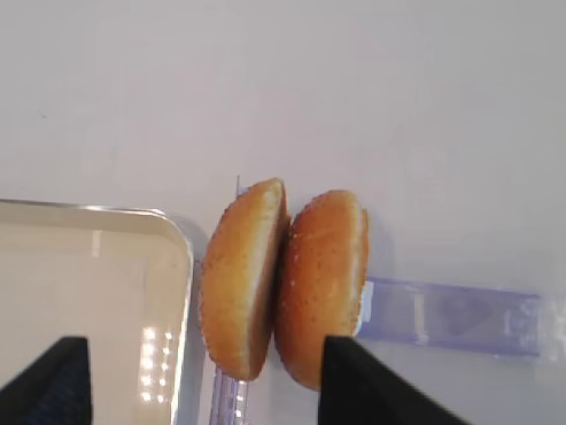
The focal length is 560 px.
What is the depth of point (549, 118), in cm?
31.1
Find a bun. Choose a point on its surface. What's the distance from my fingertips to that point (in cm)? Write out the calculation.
Where the fingertips would meet: at (204, 372), depth ≈ 12.2 cm
Bun: at (238, 275), depth ≈ 21.9 cm
Ahead = object depth - fingertip depth = 21.9 - 12.2 = 9.7 cm
Right of the fingertips ≈ 1.3 cm
Down from the fingertips ≈ -1.8 cm
Total distance = sqrt(ahead^2 + right^2 + down^2) = sqrt(9.7^2 + 1.3^2 + (-1.8)^2) = 10.0 cm
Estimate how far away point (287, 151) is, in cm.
33.3
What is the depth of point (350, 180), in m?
0.324
